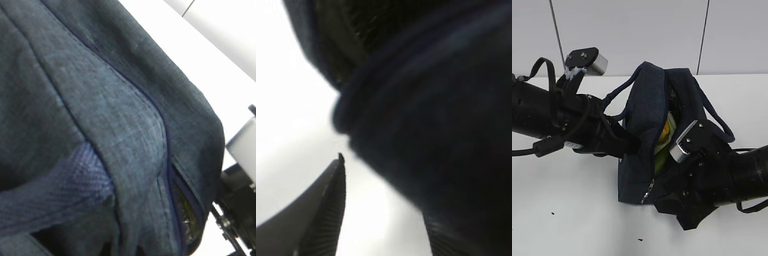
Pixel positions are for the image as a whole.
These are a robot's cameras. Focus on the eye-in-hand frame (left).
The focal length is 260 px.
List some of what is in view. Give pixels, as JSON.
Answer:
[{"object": "handle strap", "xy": [22, 198]}]

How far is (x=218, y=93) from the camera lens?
40.7 centimetres

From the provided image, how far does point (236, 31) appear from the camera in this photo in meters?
0.489

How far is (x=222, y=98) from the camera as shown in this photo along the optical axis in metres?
0.407

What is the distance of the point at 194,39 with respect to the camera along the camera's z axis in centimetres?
43.1

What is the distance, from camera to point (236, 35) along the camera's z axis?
48.7cm
